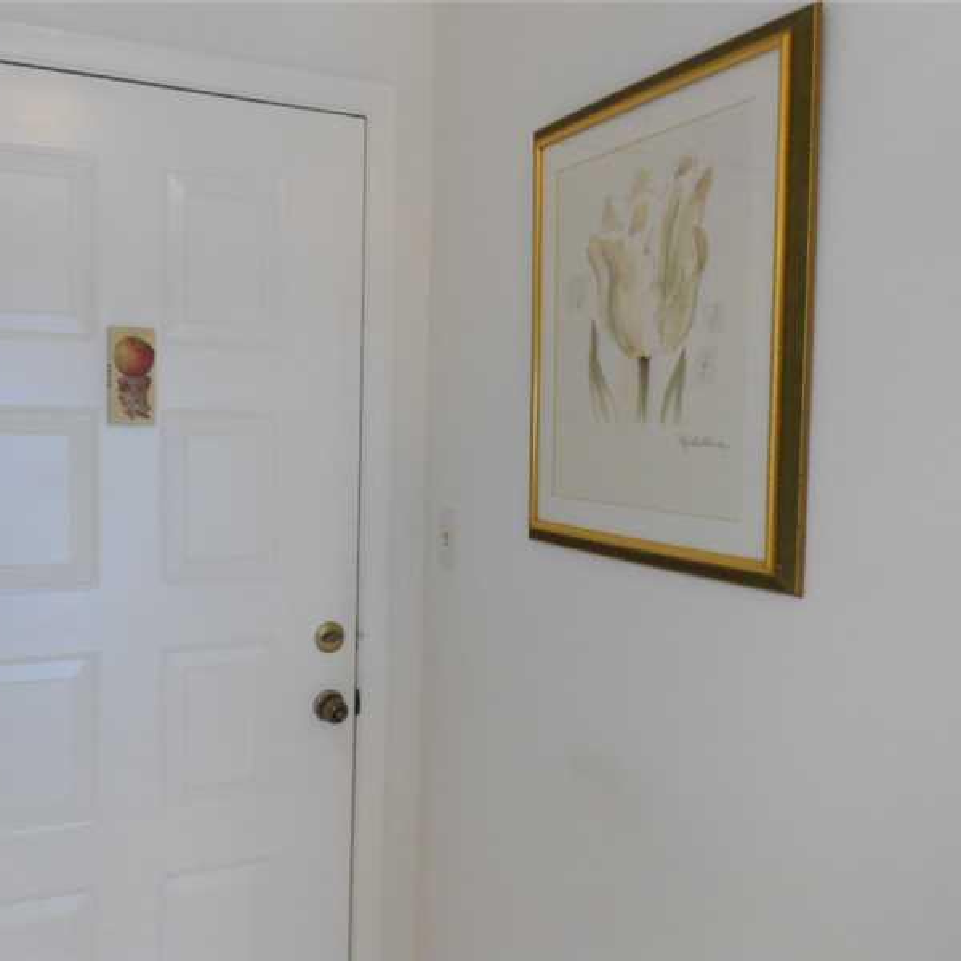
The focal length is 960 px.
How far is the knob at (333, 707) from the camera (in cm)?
193.8
